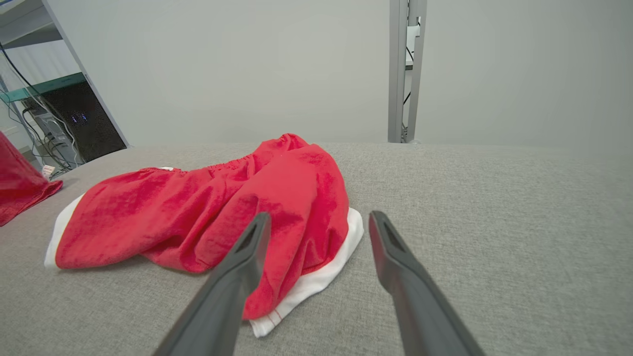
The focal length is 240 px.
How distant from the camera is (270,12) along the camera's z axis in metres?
0.537

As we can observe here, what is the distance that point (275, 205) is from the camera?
15.4 centimetres

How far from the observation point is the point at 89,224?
0.206m

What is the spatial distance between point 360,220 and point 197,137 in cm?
78.9

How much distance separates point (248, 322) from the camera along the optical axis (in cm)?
14.8

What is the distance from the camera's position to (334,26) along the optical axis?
1.709ft

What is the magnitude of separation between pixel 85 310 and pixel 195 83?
2.264ft

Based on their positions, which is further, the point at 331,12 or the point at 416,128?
the point at 416,128

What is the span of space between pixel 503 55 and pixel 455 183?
1.372 ft

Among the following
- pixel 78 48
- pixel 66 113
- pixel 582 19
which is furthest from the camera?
pixel 66 113

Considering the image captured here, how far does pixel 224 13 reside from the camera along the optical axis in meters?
0.566

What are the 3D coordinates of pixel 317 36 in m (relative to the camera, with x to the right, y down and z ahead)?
(0.001, -0.359, 0.541)

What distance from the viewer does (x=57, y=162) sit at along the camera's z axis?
1340 mm

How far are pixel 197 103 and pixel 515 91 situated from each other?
81.1 centimetres

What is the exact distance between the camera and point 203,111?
74.7 centimetres

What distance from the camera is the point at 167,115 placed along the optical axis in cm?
79.5

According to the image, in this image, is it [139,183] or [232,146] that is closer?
[139,183]

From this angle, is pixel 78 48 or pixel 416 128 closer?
pixel 416 128

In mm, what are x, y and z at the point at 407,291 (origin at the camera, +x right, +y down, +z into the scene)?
(27, 28, 72)

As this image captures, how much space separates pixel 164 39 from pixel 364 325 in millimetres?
833

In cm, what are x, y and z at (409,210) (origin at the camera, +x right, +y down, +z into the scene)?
(8.0, 1.2, 21.0)

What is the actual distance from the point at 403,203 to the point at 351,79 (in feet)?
1.482

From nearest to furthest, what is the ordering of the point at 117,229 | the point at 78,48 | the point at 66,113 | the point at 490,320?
1. the point at 490,320
2. the point at 117,229
3. the point at 78,48
4. the point at 66,113
